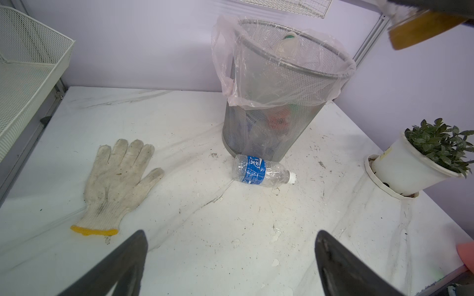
Q1. What side-to-side motion aligns the claw with the white glove? Round it.
A1. 24 centimetres left

Q2. Moving forward 9.3 centimetres along where it's aimed, does the hand stay short of the white glove?
A2. yes

